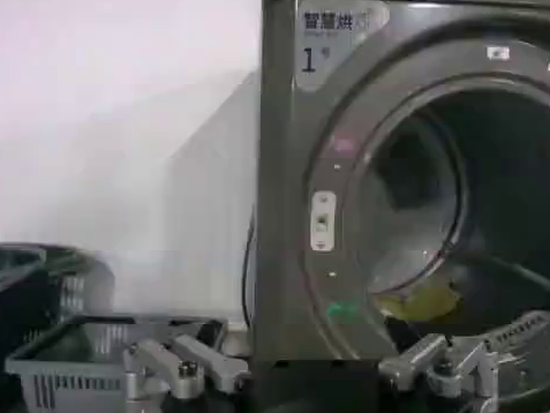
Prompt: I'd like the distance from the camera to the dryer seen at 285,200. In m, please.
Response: 0.033 m

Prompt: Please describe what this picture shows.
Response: The picture shows robotic grippers in front of a large grey machine with an open round drum, with plastic baskets to the left against a pale wall.

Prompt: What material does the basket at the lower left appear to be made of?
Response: The basket appears to be made of plastic.

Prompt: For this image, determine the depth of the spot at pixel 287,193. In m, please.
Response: 0.033 m

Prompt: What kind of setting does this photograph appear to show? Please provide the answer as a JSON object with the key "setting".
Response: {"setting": "laundry area"}

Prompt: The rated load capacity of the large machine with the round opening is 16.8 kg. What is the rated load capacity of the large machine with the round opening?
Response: The rated load capacity of the machine is 16.8 kg.

